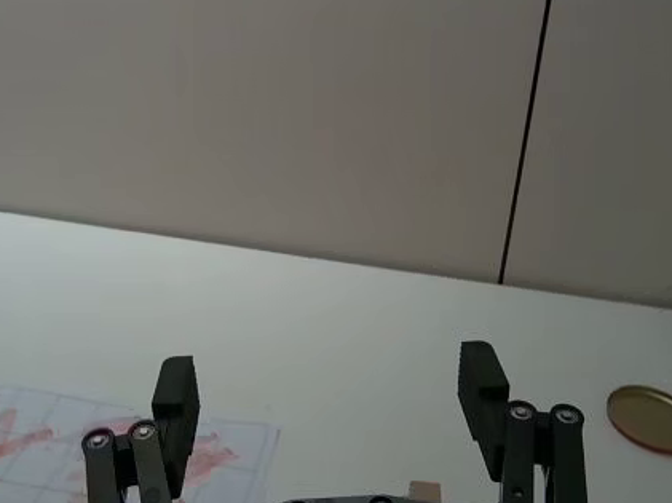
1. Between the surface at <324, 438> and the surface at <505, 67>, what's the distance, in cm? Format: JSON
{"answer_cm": 36.5}
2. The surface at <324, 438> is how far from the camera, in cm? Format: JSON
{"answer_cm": 46.5}
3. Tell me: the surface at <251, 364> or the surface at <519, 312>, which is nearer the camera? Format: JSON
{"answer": "surface at <251, 364>"}
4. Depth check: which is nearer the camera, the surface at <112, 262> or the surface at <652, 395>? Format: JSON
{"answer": "surface at <652, 395>"}
